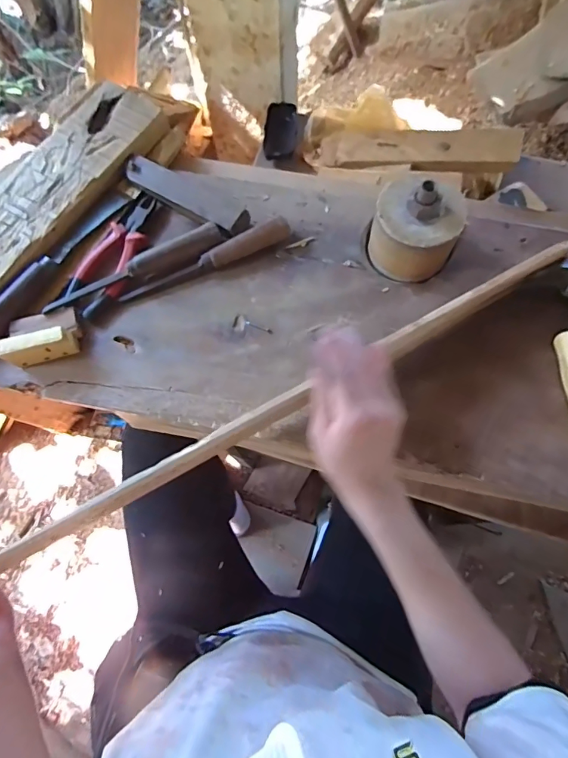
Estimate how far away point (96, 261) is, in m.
0.575
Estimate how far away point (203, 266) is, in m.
0.550
